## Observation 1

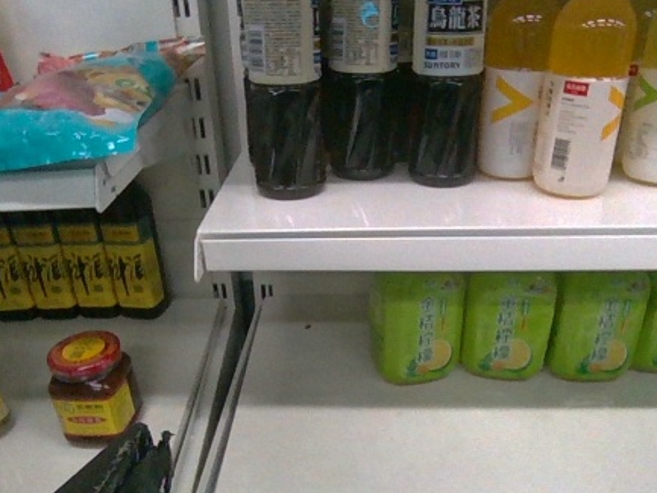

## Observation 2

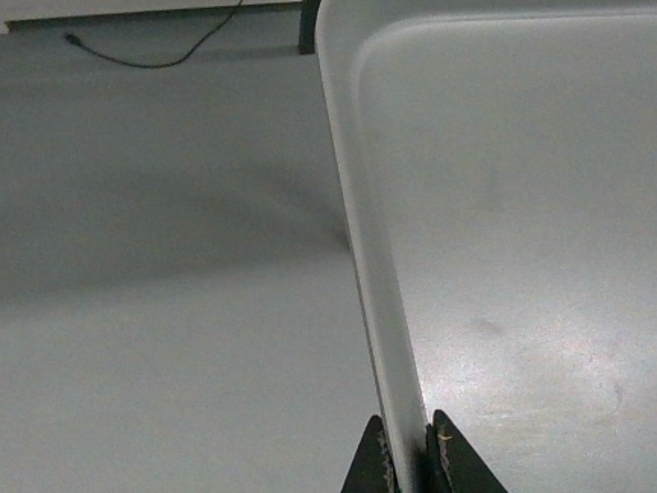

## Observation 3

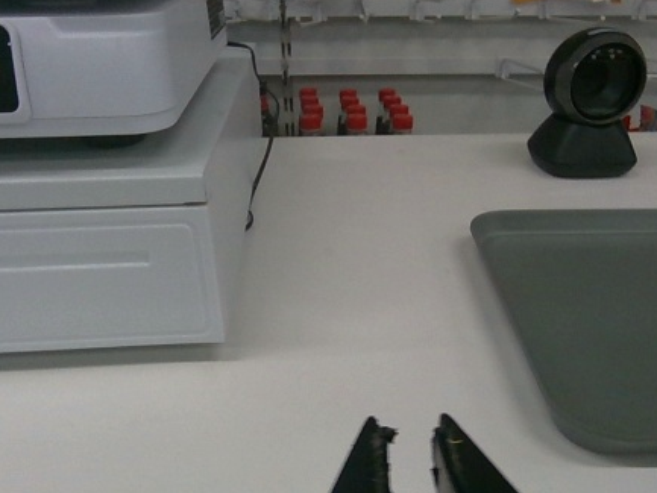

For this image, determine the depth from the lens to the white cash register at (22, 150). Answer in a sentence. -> I'd say 12.6 inches.
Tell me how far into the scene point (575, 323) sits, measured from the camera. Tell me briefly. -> Close to 14.4 inches.
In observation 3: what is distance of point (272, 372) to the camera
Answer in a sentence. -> Point (272, 372) sits about 13.2 inches away.
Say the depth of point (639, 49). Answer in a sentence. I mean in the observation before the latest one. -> Point (639, 49) sits about 5.9 inches away.
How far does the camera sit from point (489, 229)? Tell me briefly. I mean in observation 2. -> Around 4.7 inches.
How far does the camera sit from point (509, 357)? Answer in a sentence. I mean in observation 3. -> It's 13.5 inches away.
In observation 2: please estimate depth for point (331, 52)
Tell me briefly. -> About 5.8 inches from the camera.
